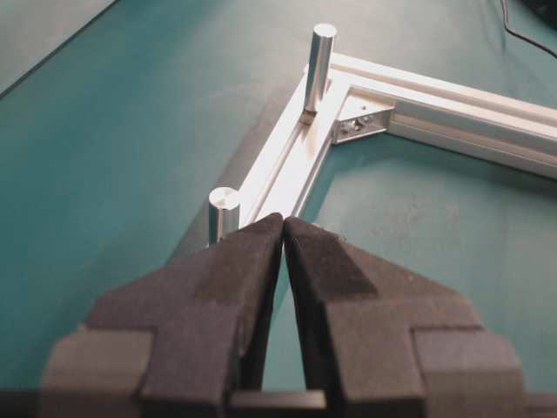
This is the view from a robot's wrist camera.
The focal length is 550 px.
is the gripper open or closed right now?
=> looks closed, or nearly so
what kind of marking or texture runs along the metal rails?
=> long straight grooves
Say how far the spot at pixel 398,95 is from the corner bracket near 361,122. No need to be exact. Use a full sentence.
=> The direct distance between the spot at pixel 398,95 and the corner bracket near 361,122 works out to 3 cm.
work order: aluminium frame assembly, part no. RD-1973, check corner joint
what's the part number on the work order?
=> RD-1973
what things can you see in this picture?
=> metal rails, two metal pegs, a corner bracket, a dark cable, gripper fingers, a green surface
